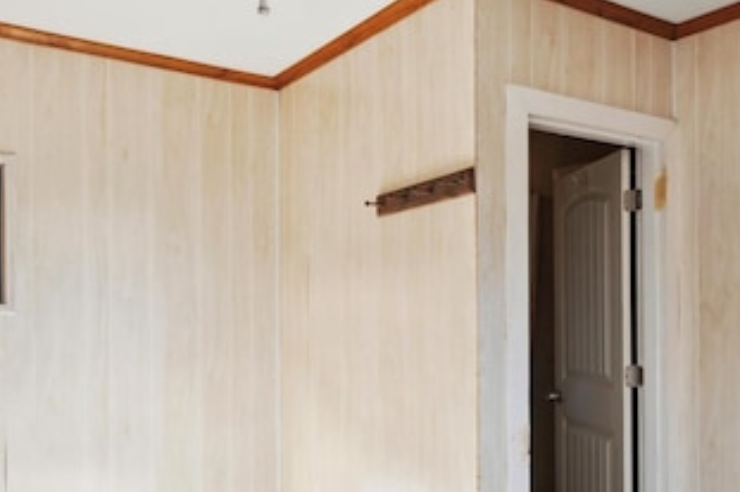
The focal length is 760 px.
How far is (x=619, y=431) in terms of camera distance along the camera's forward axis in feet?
11.3

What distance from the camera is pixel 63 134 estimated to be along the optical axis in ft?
12.2

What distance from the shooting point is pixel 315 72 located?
399cm

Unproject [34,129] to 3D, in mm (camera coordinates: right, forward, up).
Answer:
(-1547, 3654, 523)

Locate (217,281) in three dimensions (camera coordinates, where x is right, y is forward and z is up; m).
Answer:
(-0.80, 4.06, -0.20)

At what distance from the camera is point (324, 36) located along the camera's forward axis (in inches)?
145

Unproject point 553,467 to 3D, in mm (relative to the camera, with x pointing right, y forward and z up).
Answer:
(1165, 4632, -1405)

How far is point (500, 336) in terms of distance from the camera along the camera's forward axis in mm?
2795

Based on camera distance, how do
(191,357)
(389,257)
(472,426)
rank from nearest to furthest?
(472,426) → (389,257) → (191,357)

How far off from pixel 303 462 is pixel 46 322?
1429mm

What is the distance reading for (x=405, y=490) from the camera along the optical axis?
121 inches

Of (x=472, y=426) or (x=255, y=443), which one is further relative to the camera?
(x=255, y=443)

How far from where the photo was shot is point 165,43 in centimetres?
380

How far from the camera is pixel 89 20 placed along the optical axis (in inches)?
139

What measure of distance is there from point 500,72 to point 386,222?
809 millimetres

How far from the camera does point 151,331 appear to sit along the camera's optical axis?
12.6ft

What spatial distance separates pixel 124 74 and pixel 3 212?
901 millimetres

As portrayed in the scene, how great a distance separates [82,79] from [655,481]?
10.7 ft

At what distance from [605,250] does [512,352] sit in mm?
1125

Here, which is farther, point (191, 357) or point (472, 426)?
point (191, 357)

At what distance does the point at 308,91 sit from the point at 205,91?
0.55m

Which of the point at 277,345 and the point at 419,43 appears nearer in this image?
the point at 419,43

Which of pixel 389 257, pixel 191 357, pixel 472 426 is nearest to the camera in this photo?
pixel 472 426
